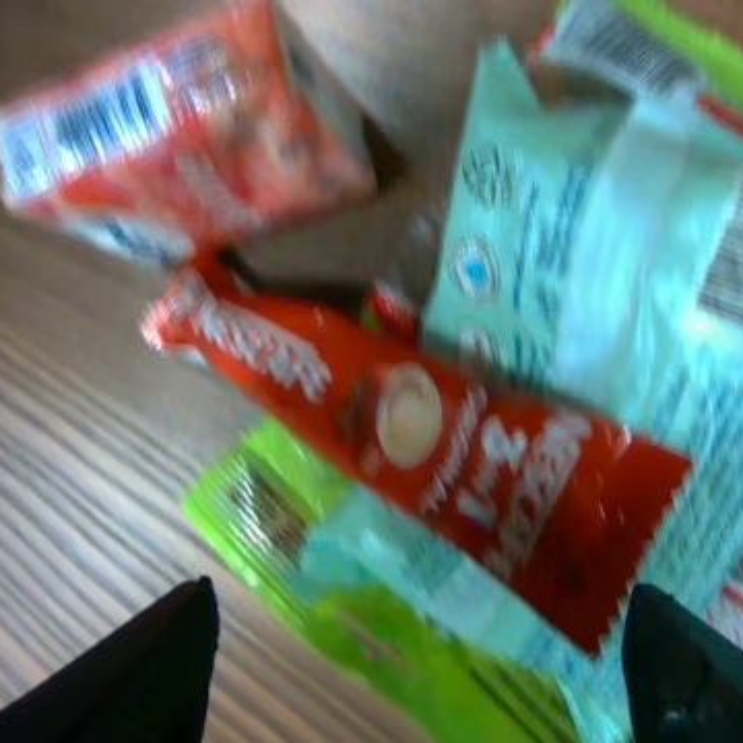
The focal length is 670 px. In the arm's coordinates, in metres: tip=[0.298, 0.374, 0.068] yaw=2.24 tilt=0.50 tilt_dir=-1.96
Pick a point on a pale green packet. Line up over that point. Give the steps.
Pale green packet: pixel (263, 498)
Spot straight below the gripper: (453, 568)
Offset right in the picture ≈ -0.058 m
Offset up in the picture ≈ 0.002 m
Picture right, in the arm's axes = (cos(yaw), sin(yaw)) = (cos(2.24), sin(2.24)) = (-0.620, 0.784)
Picture up, in the arm's axes = (-sin(yaw), cos(yaw)) = (-0.784, -0.620)
Move = offset right × picture right + offset up × picture up = -0.058 × (-0.620, 0.784) + 0.002 × (-0.784, -0.620) = (0.034, -0.047) m
Goal = tip + move = (0.298, 0.374) + (0.034, -0.047) = (0.332, 0.327) m
Distance to move = √(0.034² + (-0.047)²) = 0.058 m
Lined up before moving (within 0.02 m)? 0.058 ≥ 0.02, so no
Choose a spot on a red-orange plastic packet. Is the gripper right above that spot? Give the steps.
Red-orange plastic packet: pixel (529, 477)
Spot straight below the gripper: (453, 568)
Offset right in the picture ≈ 0.014 m
Offset up in the picture ≈ 0.017 m
Picture right, in the arm's axes = (cos(yaw), sin(yaw)) = (cos(2.24), sin(2.24)) = (-0.620, 0.784)
Picture up, in the arm's axes = (-sin(yaw), cos(yaw)) = (-0.784, -0.620)
Move = offset right × picture right + offset up × picture up = 0.014 × (-0.620, 0.784) + 0.017 × (-0.784, -0.620) = (-0.022, 0.000) m
Goal = tip + move = (0.298, 0.374) + (-0.022, 0.000) = (0.276, 0.374) m
Distance to move = √((-0.022)² + 0.000²) = 0.022 m
Lined up (within 0.02 m)? 0.022 ≥ 0.02, so no
